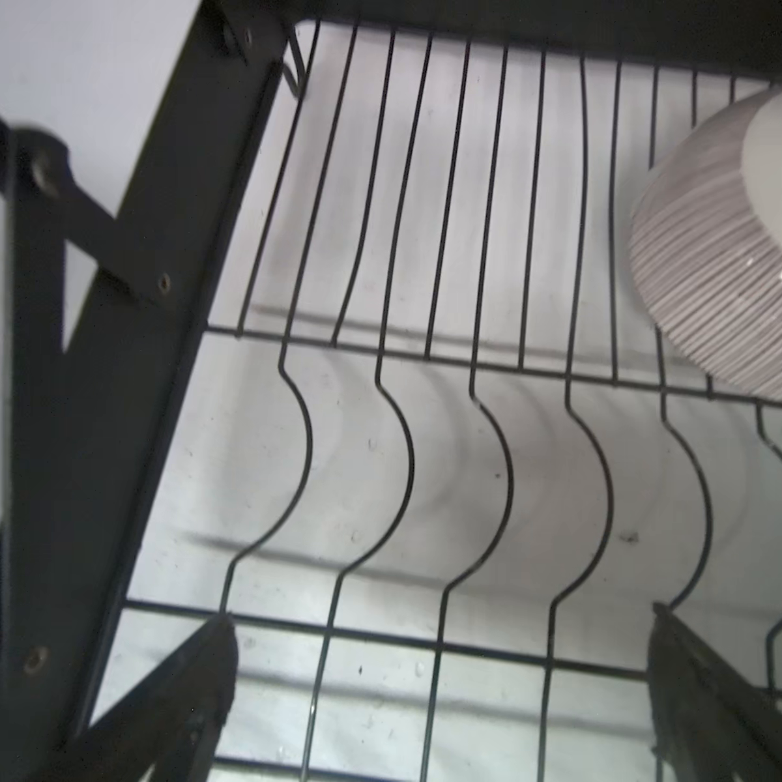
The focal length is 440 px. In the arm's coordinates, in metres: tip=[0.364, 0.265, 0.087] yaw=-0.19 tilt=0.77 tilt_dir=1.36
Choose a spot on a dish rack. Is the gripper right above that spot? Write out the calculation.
Dish rack: at (436, 528)
Spot straight below the gripper: (436, 593)
Error right in the picture ≈ 0.000 m
Error up in the picture ≈ 0.021 m
Picture right, in the arm's axes = (cos(yaw), sin(yaw)) = (cos(-0.19), sin(-0.19)) = (0.982, -0.189)
Picture up, in the arm's axes = (-sin(yaw), cos(yaw)) = (0.189, 0.982)
Move = error right × picture right + error up × picture up = 0.000 × (0.982, -0.189) + 0.021 × (0.189, 0.982) = (0.004, 0.021) m
Target = tip + move = (0.364, 0.265) + (0.004, 0.021) = (0.368, 0.286) m
Distance to move = √(0.004² + 0.021²) = 0.021 m
Lined up (within 0.02 m)? 0.021 ≥ 0.02, so no
